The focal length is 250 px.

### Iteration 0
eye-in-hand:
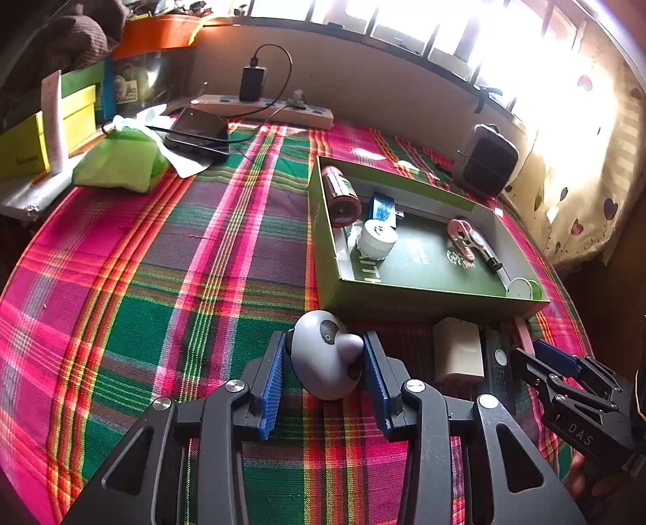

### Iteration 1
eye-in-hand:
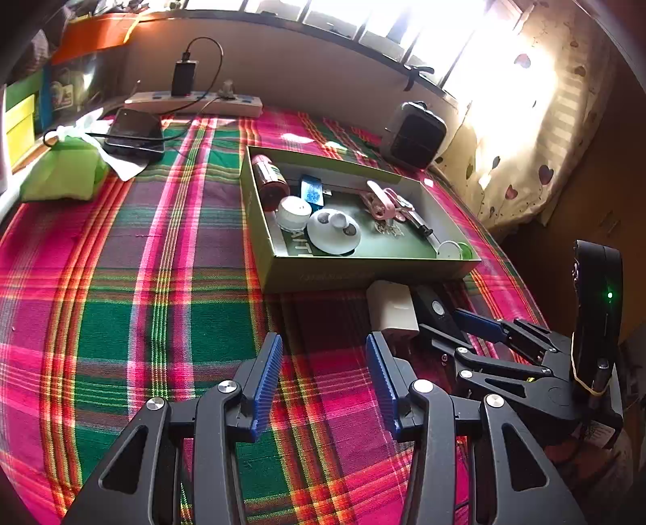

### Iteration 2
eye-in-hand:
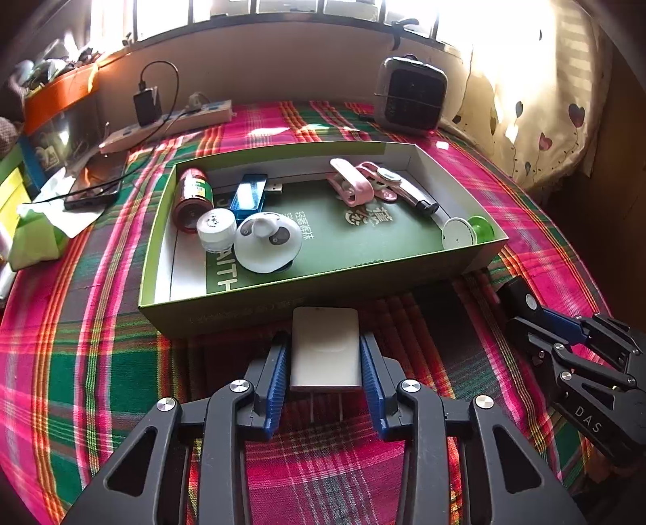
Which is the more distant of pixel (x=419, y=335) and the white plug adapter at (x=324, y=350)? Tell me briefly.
I think pixel (x=419, y=335).
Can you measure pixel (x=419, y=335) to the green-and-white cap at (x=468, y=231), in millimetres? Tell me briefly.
My estimate is 80 mm.
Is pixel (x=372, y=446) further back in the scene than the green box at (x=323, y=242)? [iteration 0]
no
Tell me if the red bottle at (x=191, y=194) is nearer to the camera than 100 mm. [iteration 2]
no
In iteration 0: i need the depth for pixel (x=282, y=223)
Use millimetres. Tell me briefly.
Approximately 188 mm.
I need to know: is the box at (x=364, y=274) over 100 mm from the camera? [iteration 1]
yes
